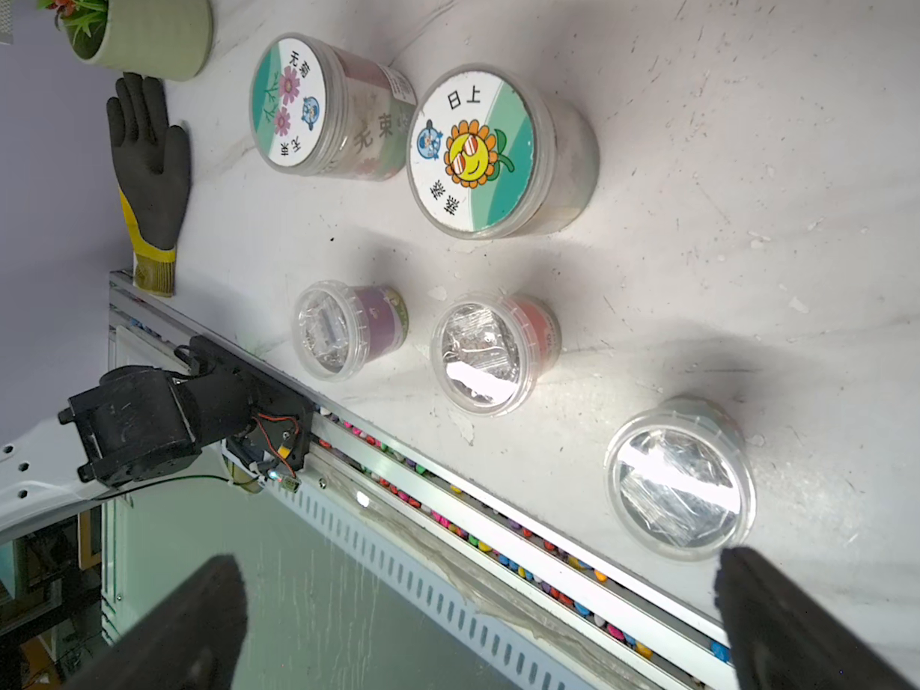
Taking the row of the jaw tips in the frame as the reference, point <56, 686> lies below it.
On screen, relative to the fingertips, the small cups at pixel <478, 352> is higher.
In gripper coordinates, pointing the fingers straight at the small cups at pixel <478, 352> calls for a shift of 1 mm left and 76 mm down.
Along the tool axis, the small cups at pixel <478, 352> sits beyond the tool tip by 191 mm.
